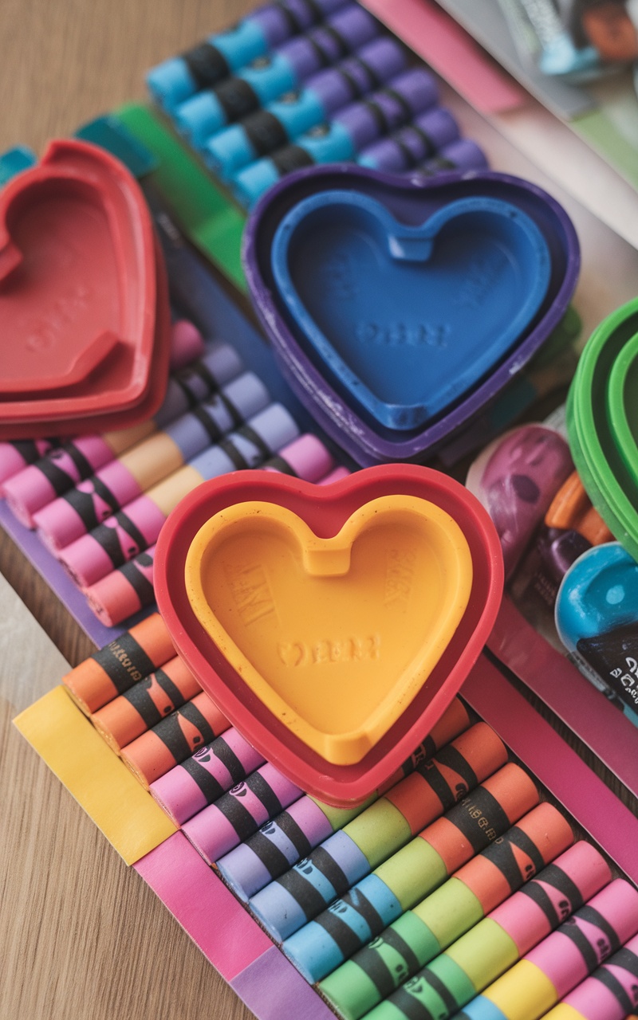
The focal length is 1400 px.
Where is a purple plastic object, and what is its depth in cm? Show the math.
Position in the image: (405, 210)
Edges: (280, 366), (561, 207)
Apparent size = √((561 − 280)² + (366 − 207)²) = 323 px
True size ≈ 7.1 cm
Distance from the camera = focal length × true size / apparent size = 1400 × 7.1 / 323 = 30.8 cm
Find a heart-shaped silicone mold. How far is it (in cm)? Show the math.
Position in the image: (328, 525)
Edges: (261, 473), (399, 764)
Apparent size = √((399 − 261)² + (764 − 473)²) = 322 px
True size ≈ 6.4 cm
Distance from the camera = focal length × true size / apparent size = 1400 × 6.4 / 322 = 27.8 cm
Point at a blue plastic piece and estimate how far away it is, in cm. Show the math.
Position in the image: (409, 297)
Edges: (279, 287), (540, 305)
Apparent size = √((540 − 279)² + (305 − 287)²) = 262 px
True size ≈ 5.9 cm
Distance from the camera = focal length × true size / apparent size = 1400 × 5.9 / 262 = 31.5 cm
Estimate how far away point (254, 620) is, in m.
0.28
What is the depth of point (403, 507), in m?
0.28
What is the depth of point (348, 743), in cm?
27.3
